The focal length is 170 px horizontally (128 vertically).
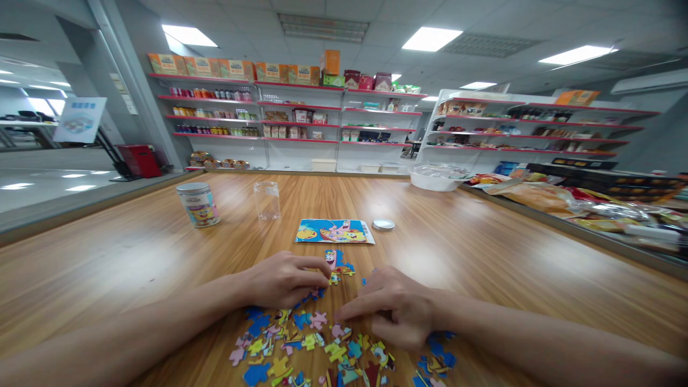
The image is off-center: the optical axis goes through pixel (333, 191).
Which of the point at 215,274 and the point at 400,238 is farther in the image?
the point at 400,238

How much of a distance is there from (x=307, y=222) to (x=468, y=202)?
0.581 metres

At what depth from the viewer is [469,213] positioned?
514mm

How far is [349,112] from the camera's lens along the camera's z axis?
257.9 cm

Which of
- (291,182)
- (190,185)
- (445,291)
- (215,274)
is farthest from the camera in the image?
(291,182)

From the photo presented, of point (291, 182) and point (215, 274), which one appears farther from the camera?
point (291, 182)

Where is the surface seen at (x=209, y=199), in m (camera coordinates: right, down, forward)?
(-0.268, 0.023, 0.364)

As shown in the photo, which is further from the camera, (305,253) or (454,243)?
(454,243)

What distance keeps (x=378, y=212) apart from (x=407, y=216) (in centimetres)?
8.2

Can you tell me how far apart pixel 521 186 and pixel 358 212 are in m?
0.688

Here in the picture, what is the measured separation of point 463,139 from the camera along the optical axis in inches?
122.14

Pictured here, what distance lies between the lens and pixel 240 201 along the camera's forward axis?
0.522 meters

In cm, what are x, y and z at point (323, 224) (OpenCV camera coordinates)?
(-2.3, 10.9, 41.5)

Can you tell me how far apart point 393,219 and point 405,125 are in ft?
10.527

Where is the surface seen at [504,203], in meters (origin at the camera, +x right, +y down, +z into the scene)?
(0.592, 0.058, 0.578)

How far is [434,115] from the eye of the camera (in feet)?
8.812

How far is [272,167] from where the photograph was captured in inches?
118.89

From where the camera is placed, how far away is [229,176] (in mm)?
789

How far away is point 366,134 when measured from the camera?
9.029 ft

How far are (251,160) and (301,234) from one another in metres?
3.274

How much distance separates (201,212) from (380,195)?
538mm

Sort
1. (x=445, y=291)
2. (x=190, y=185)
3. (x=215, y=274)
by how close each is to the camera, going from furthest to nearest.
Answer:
1. (x=190, y=185)
2. (x=215, y=274)
3. (x=445, y=291)

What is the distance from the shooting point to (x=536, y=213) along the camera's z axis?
527 mm
